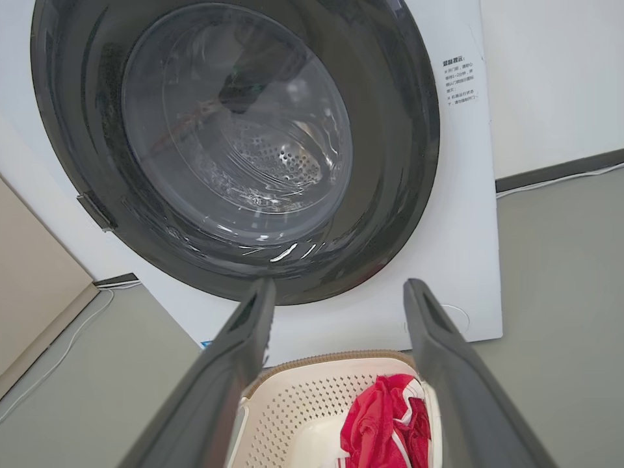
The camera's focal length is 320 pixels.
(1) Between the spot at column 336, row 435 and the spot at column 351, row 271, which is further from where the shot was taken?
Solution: the spot at column 336, row 435
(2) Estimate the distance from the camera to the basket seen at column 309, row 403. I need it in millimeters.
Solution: about 549 millimetres
